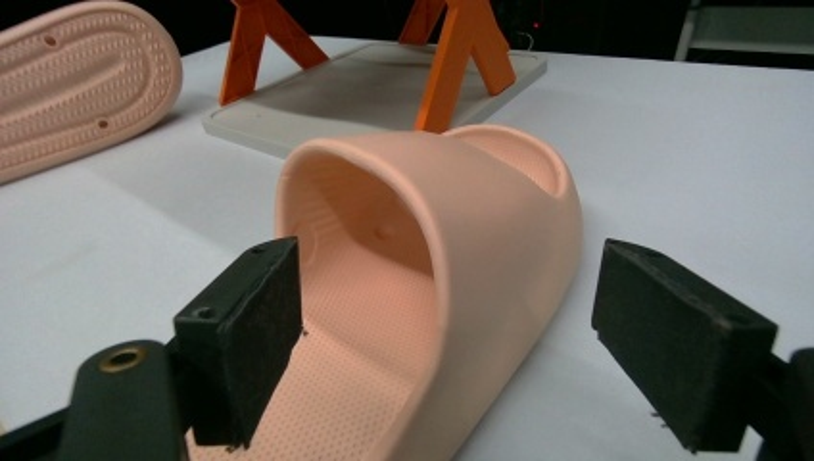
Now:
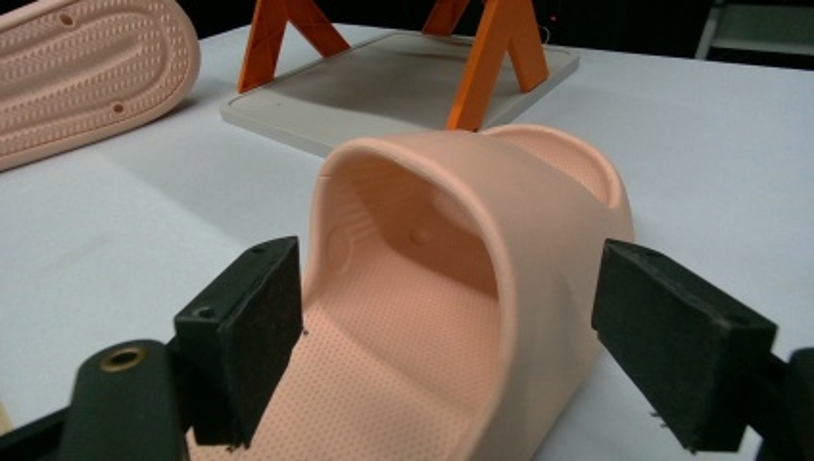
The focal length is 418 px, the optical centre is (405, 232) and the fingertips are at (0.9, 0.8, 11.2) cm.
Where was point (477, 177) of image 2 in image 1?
[419, 172]
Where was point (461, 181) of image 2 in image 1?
[404, 176]
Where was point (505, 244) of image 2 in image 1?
[440, 234]
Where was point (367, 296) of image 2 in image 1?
[333, 288]
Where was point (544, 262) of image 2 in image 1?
[483, 251]
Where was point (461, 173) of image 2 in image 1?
[404, 169]
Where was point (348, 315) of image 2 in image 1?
[315, 306]
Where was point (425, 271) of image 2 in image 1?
[388, 263]
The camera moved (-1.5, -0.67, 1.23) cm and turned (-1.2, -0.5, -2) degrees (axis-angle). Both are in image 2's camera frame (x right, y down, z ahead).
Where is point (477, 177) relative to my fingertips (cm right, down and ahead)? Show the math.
Same point in image 1: (419, 172)
Lens distortion: small
Without the rotation = (419, 172) rotated by (1.2, 0.5, 2) degrees = (425, 164)
Disparity in x = 425 - 477 = -52 px
Pixels from centre = 425 - 405 = 20 px
Depth = (focal length * move right - pixels from centre * move ahead) / disparity = (418 * (-1.5) - 20 * 1.23) / (-52) = (-627 - 24.6) / (-52) = -651.6 / (-52) = 12.5 cm
Right of the camera = (x - centre x) * depth / focal length = (477 - 405) * 12.5 / 418 = 2.2 cm
Down from the camera = (y - centre y) * depth / focal length = (177 - 232) * 12.5 / 418 = -1.6 cm
From the fingertips = (right, down, depth) - fingertips = (2.2, -1.6, 12.5) - (0.9, 0.8, 11.2) = (1.3, -2.4, 1.3) cm
If I closed now, would that point be between the fingertips? no
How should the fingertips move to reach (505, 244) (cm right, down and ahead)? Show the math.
Same point in image 1: (440, 234)
Lens distortion: small
Without the rotation = (440, 234) rotated by (1.2, 0.5, 2) degrees = (444, 227)
Disparity in x = 444 - 505 = -61 px
Pixels from centre = 444 - 405 = 39 px
Depth = (focal length * move right - pixels from centre * move ahead) / disparity = (418 * (-1.5) - 39 * 1.23) / (-61) = (-627 - 47.97) / (-61) = -674.97 / (-61) = 11.1 cm
Right of the camera = (x - centre x) * depth / focal length = (505 - 405) * 11.1 / 418 = 2.7 cm
Down from the camera = (y - centre y) * depth / focal length = (244 - 232) * 11.1 / 418 = 0.3 cm
From the fingertips = (right, down, depth) - fingertips = (2.7, 0.3, 11.1) - (0.9, 0.8, 11.2) = (1.8, -0.5, -0.1) cm
If I closed now, would that point be between the fingertips? yes
